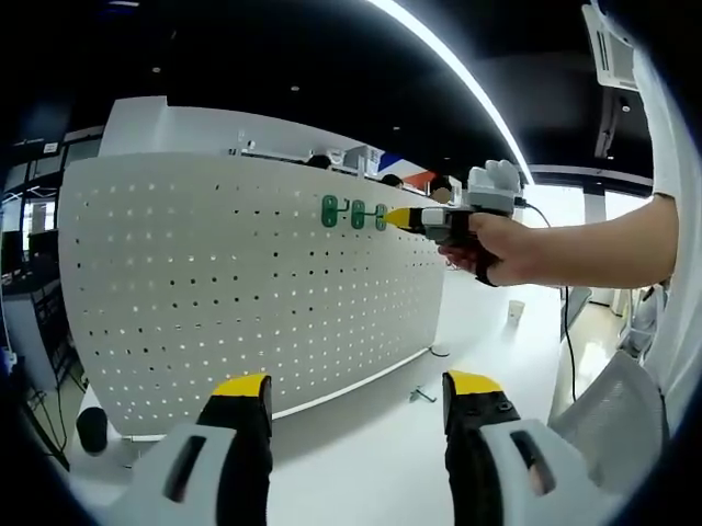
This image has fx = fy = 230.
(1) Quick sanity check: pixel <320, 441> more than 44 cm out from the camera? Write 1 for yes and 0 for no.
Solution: 0
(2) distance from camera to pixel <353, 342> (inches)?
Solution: roughly 15.0 in
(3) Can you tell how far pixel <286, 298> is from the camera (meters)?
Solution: roughly 0.290 m
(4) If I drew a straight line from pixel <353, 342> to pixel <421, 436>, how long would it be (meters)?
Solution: roughly 0.198 m
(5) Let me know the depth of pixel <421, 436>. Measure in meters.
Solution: roughly 0.272 m
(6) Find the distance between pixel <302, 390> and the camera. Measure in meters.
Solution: roughly 0.326 m
